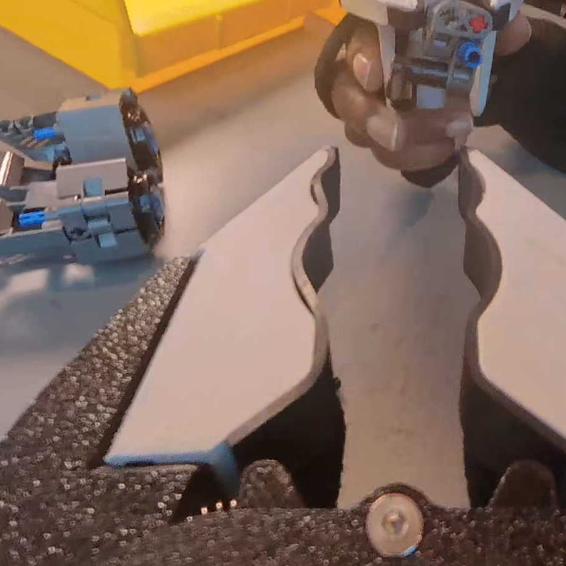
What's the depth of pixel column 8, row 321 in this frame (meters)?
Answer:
0.230 meters.
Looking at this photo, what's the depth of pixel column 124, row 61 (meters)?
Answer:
0.298 meters or so.
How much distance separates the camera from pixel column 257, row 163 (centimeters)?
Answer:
About 30.4 centimeters.
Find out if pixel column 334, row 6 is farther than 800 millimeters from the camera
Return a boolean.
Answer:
False
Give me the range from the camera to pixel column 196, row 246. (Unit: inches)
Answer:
Approximately 10.3 inches.
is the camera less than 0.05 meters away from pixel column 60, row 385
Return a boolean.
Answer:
False
